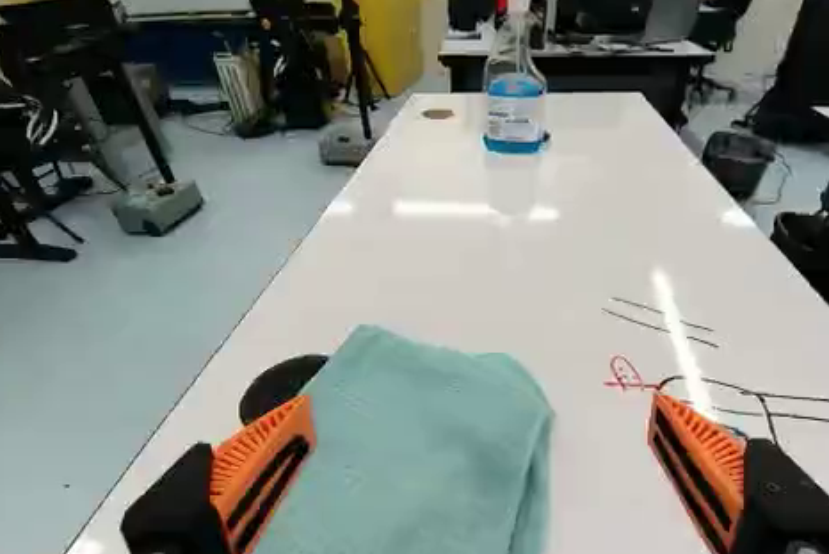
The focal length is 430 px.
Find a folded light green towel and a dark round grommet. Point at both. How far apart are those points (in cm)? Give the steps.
Folded light green towel: pixel (406, 528), depth ≈ 24.4 cm
Dark round grommet: pixel (276, 387), depth ≈ 32.8 cm
Difference across the image ≈ 13.2 cm
Depth difference = 32.8 - 24.4 = 8.4 cm
Distance = sqrt(difference across the image^2 + depth difference^2) = sqrt(13.2^2 + 8.4^2) = 15.6 cm
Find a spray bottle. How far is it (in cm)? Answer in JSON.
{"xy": [513, 93], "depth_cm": 70.8}
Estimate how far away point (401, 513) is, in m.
0.250
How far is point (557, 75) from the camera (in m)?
2.032
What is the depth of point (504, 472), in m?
0.273
